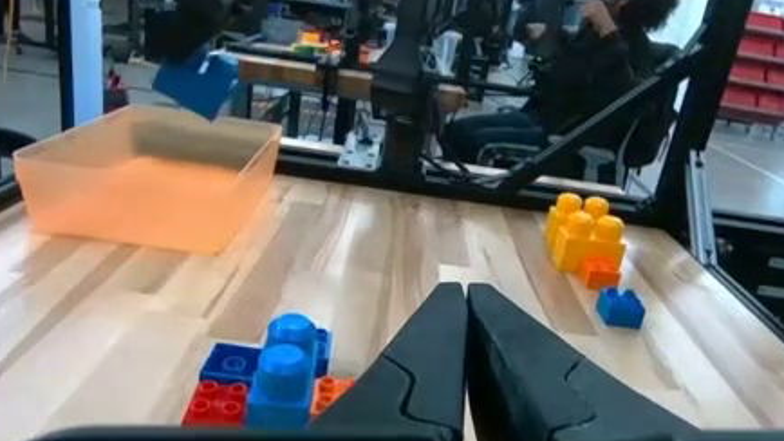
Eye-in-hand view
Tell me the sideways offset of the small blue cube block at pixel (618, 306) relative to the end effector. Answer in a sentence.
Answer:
To line the gripper up with the small blue cube block at pixel (618, 306), it needs to move 16.6cm right.
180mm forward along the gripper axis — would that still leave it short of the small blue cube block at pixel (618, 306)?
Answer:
Yes
